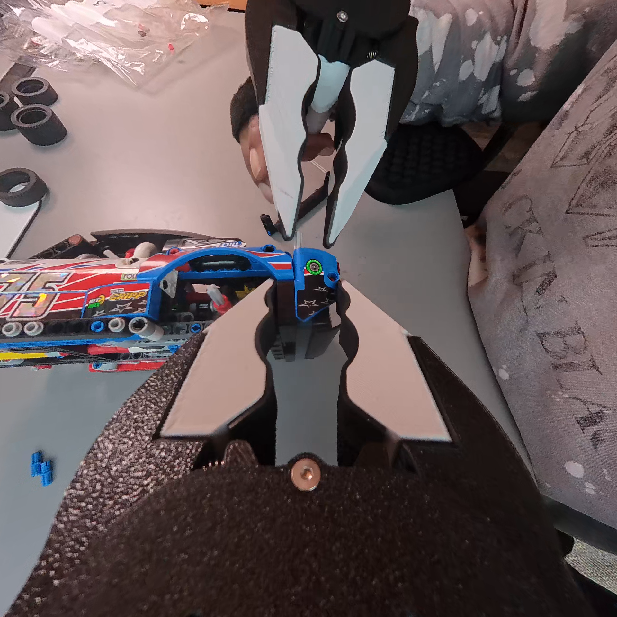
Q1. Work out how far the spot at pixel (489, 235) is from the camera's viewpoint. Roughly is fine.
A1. 0.26 metres

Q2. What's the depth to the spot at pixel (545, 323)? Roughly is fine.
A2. 0.19 metres

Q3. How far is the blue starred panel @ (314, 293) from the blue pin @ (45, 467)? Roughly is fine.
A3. 0.23 metres

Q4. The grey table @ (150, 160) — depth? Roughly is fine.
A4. 0.32 metres

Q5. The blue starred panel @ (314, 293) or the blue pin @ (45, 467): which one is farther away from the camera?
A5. the blue pin

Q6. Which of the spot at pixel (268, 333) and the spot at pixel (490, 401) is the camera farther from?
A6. the spot at pixel (490, 401)

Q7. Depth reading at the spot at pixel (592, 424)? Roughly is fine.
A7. 0.17 metres

